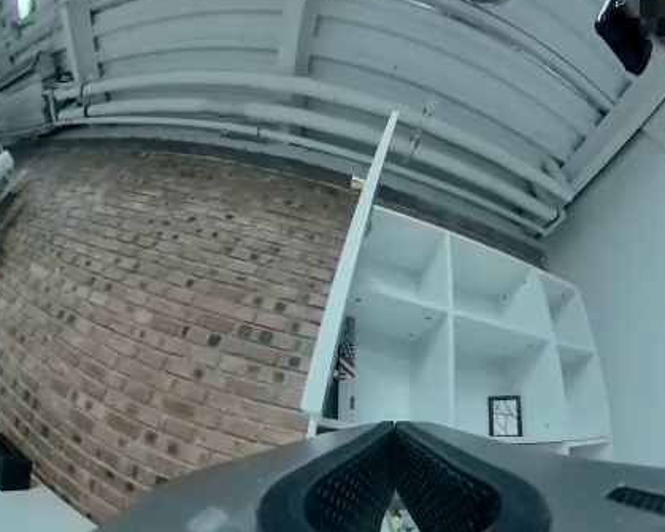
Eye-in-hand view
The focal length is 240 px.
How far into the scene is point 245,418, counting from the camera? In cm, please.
61.2 cm

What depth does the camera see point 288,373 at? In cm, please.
70.5 cm

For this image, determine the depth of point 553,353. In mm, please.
513 mm

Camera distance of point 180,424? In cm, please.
57.5 cm

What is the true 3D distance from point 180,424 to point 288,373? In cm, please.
36.2 cm

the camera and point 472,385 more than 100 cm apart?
no

